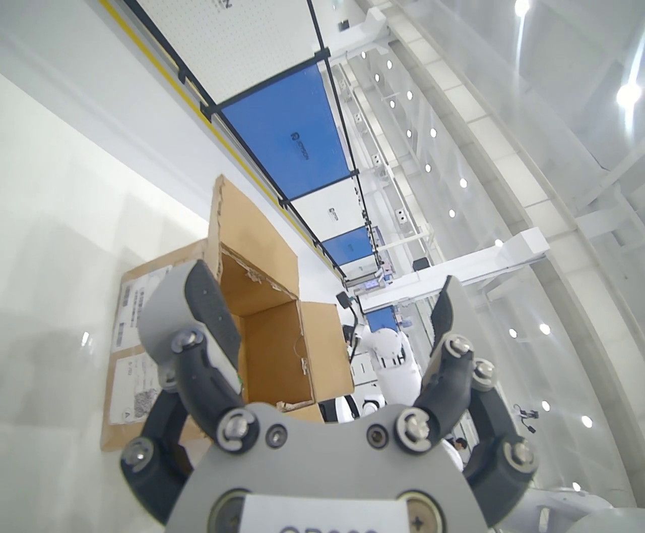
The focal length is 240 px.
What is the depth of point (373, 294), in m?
6.335
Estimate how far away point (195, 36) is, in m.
1.581
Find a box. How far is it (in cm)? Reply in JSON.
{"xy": [292, 358], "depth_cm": 50.4}
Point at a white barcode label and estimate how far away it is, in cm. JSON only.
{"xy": [135, 389], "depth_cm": 27.4}
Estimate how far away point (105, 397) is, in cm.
27.6
